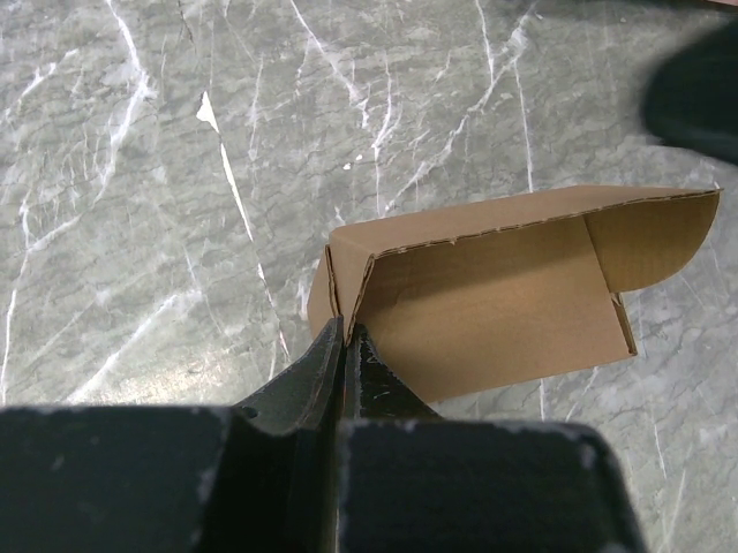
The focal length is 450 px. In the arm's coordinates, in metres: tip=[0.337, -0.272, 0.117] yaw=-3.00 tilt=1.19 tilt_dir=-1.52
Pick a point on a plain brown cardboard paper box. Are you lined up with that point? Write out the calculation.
Plain brown cardboard paper box: at (496, 293)
Going straight down, the gripper lands at: (316, 366)
Offset right in the picture ≈ 0.056 m
Offset up in the picture ≈ 0.017 m
Picture right, in the arm's axes = (cos(yaw), sin(yaw)) = (cos(-3.00), sin(-3.00)) = (-0.990, -0.141)
Picture up, in the arm's axes = (-sin(yaw), cos(yaw)) = (0.141, -0.990)
Move = offset right × picture right + offset up × picture up = 0.056 × (-0.990, -0.141) + 0.017 × (0.141, -0.990) = (-0.053, -0.025) m
New position = tip + move = (0.337, -0.272) + (-0.053, -0.025) = (0.284, -0.297) m
Length of the move = √((-0.053)² + (-0.025)²) = 0.059 m
Lined up (within 0.02 m)? 0.059 ≥ 0.02, so no
